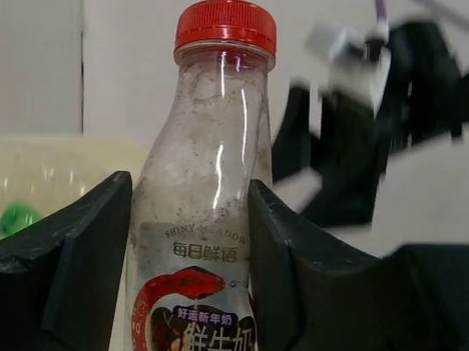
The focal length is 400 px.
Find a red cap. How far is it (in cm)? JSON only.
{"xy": [217, 19], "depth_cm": 14.1}
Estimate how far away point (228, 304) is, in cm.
11.7
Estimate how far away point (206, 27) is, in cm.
14.1
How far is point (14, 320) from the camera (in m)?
0.060
